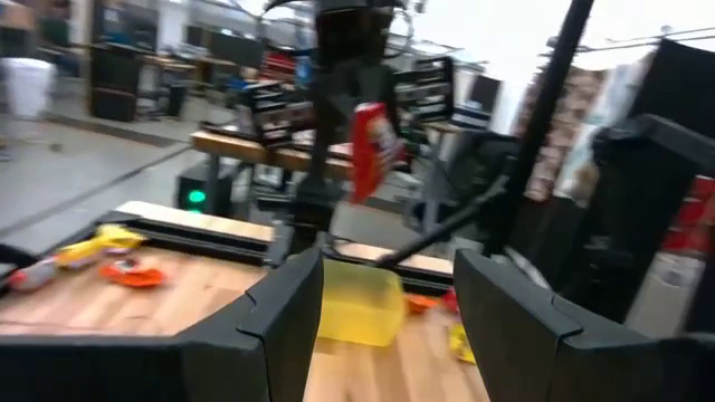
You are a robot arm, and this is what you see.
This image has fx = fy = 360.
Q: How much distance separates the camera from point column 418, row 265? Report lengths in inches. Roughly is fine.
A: It's roughly 32 in from the lens.
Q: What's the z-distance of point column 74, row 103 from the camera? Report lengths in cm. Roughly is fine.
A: Close to 483 cm.
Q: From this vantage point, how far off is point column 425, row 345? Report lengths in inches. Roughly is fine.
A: The depth is 22 in.
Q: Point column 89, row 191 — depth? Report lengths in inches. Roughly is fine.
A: I'd estimate 114 in.
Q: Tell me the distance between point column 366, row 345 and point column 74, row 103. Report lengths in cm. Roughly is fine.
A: Straight line: 598 cm.
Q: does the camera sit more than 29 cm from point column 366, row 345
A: yep
